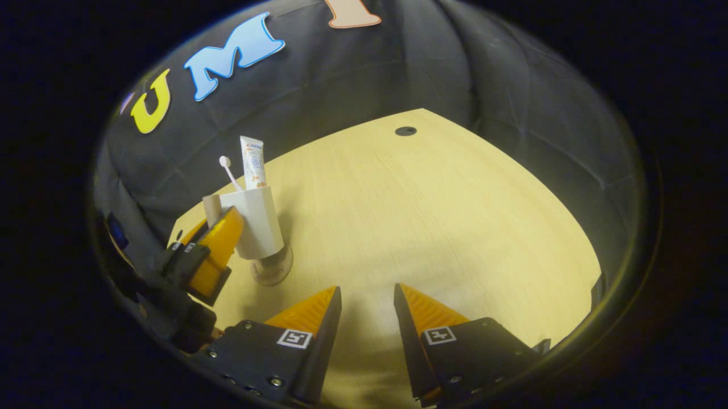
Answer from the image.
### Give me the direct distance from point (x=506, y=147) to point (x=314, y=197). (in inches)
24 inches

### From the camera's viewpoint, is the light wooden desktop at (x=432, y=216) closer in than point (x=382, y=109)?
yep

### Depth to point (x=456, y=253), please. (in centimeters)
17 centimeters

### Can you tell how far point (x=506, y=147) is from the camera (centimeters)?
45 centimeters

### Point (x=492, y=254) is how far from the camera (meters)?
0.16 meters

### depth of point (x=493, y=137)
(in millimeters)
472 millimeters

